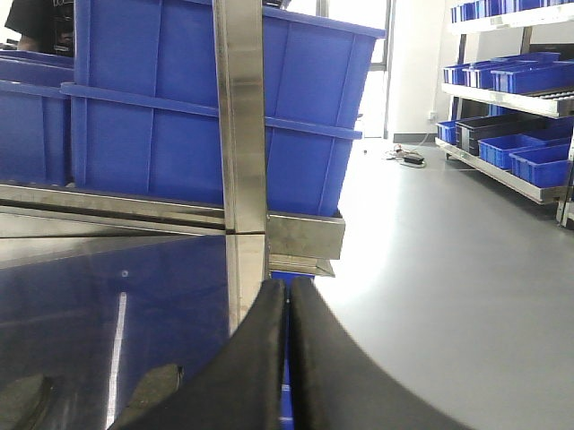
Q: I'm trying to figure out if the surface at 90,354 or the surface at 552,373 is closer to the camera. Which?
A: the surface at 90,354
Q: I'm trying to figure out if the surface at 300,224 or the surface at 4,394 is closer to the camera. Which?
A: the surface at 4,394
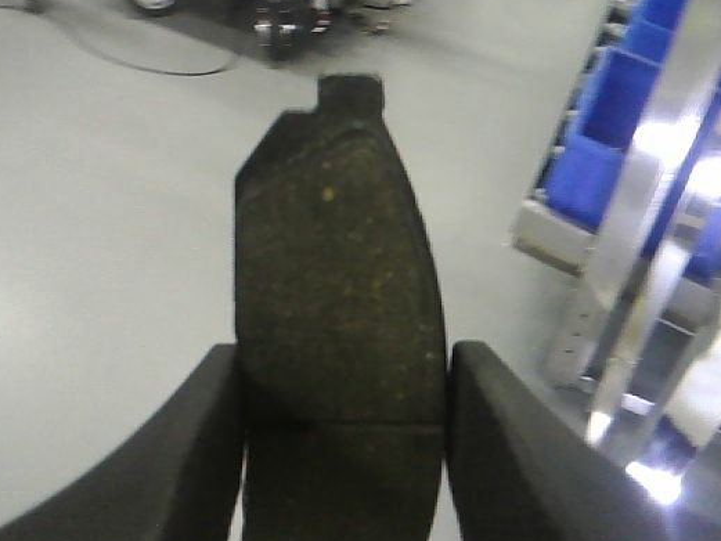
Q: I'm trying to figure out if the surface at 302,17 or the surface at 552,496 is closer to the camera. Which?
A: the surface at 552,496
Q: I'm trying to figure out if the surface at 449,140 or the surface at 703,353 is closer to the camera. Which?
A: the surface at 703,353
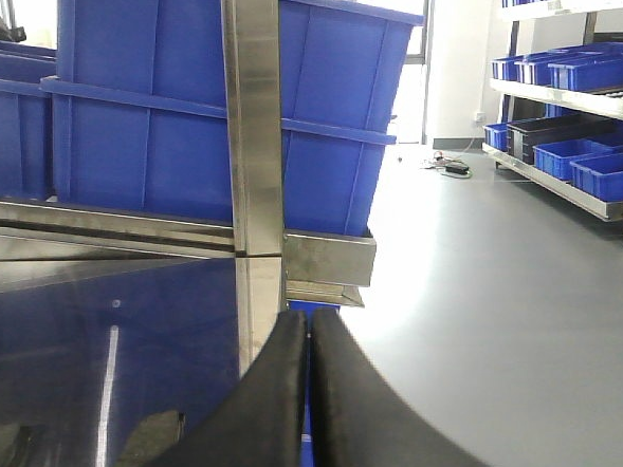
Q: I'm trying to figure out if the surface at 362,207 or the surface at 234,429 is closer to the camera. Which?
A: the surface at 234,429
Q: I'm trying to figure out if the surface at 447,259 or the surface at 61,414 is closer to the camera. Which?
A: the surface at 61,414
